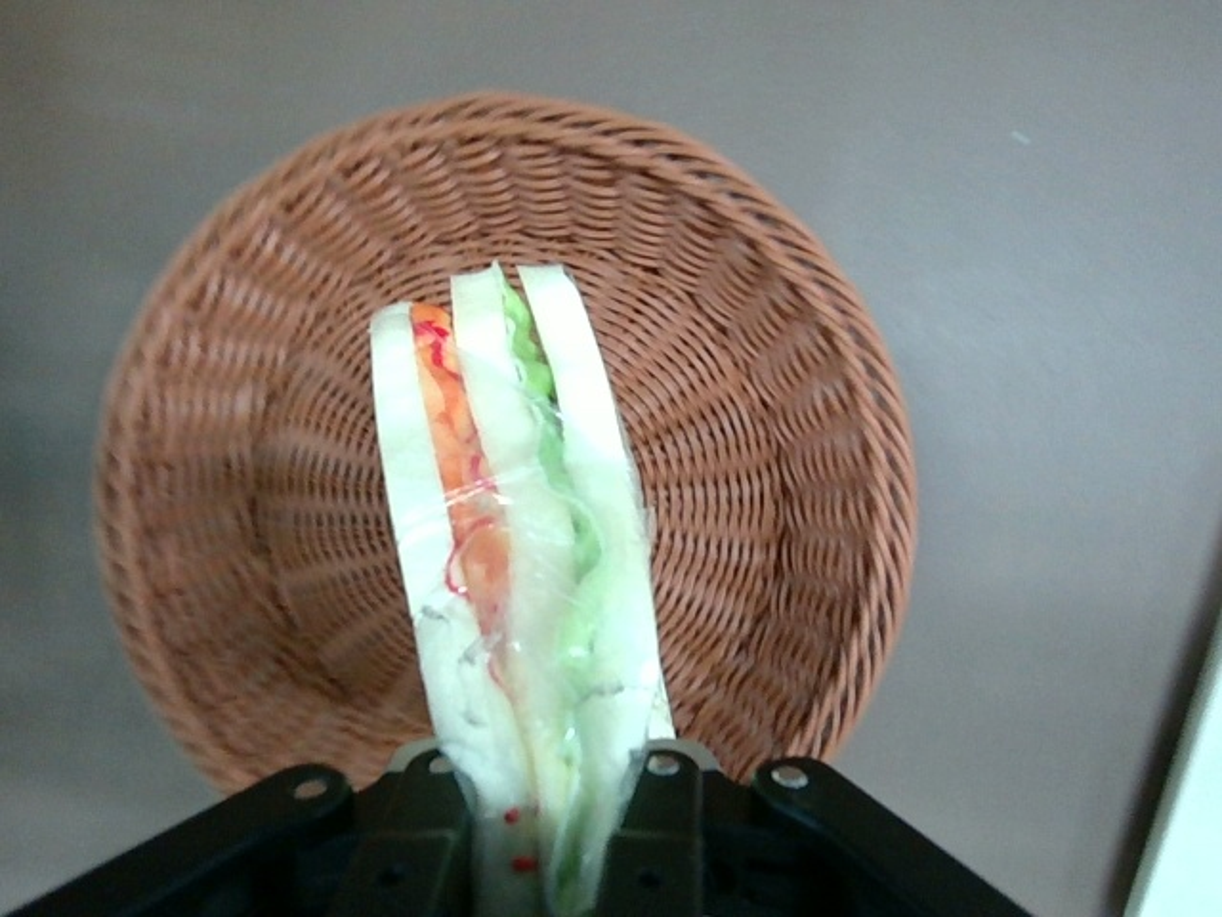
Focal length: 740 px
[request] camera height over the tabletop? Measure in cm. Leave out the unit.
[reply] 31.4
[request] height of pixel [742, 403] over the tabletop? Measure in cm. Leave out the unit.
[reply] 1.6
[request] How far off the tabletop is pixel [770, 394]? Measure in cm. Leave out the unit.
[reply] 1.6
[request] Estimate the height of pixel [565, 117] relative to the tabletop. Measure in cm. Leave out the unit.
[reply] 5.6
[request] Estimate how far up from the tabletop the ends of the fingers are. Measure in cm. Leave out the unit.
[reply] 15.7
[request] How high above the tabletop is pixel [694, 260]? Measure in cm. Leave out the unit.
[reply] 3.1
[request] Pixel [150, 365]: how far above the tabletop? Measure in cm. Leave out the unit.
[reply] 5.4
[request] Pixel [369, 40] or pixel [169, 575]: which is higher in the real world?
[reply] pixel [169, 575]
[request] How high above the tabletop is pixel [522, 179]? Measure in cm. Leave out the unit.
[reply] 3.9
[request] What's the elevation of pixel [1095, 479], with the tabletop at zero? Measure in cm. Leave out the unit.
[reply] 0.0
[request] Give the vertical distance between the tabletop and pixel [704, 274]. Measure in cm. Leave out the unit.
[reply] 2.7
